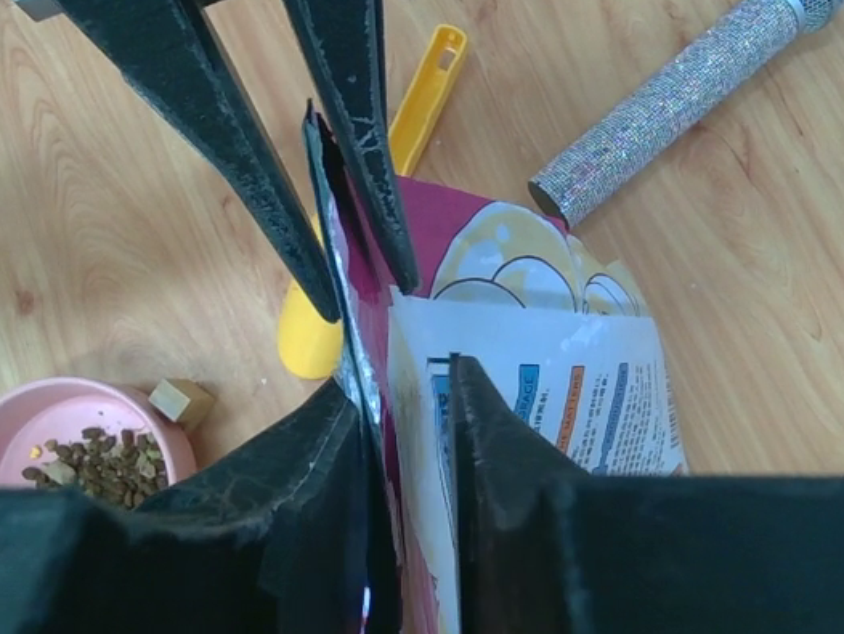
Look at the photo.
Operator: Which of the yellow scoop and the silver glitter cylinder is closer to the fingertips of the robot arm?
Robot: the yellow scoop
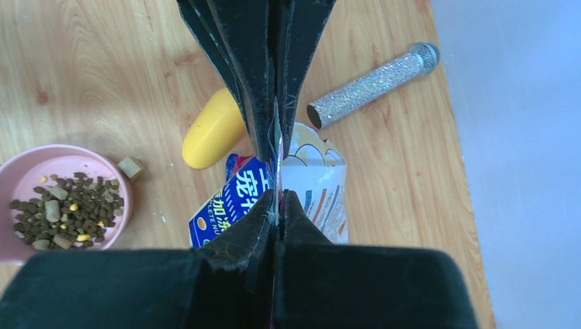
Operator: Which of the yellow scoop and the silver glitter cylinder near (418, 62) is closer to the fingertips of the robot arm?
Robot: the yellow scoop
